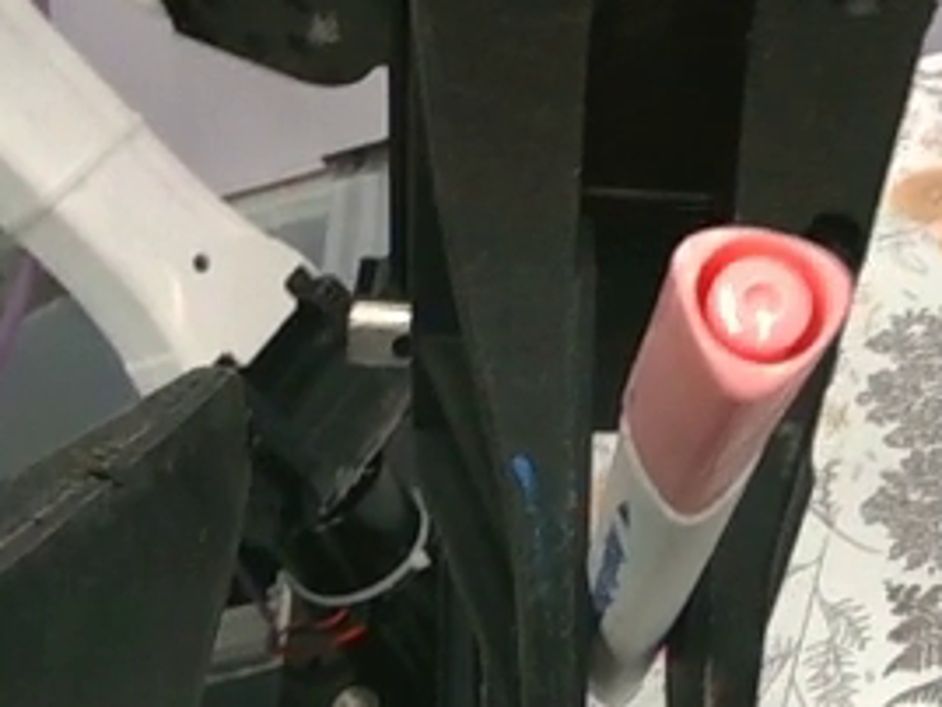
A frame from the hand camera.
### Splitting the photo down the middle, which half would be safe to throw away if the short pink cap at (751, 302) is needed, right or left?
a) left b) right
a

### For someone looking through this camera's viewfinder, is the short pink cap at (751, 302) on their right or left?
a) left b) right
b

